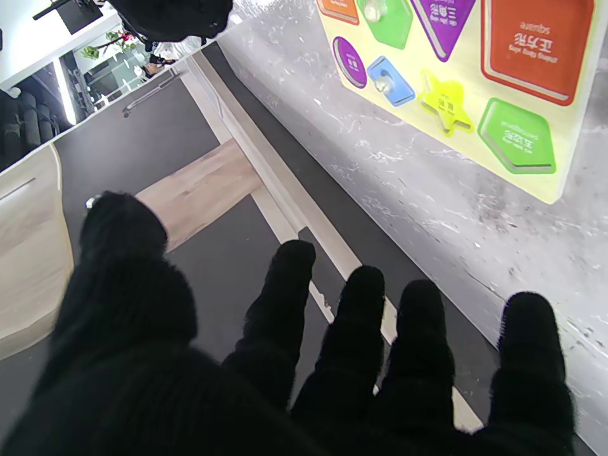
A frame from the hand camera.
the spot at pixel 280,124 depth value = 79cm
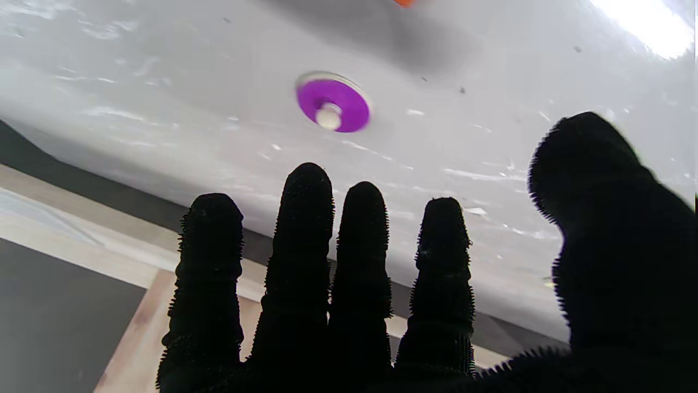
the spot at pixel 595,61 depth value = 11cm
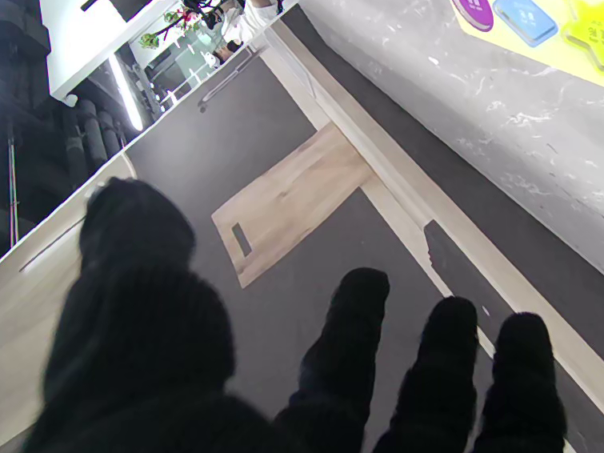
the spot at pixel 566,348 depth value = 47cm
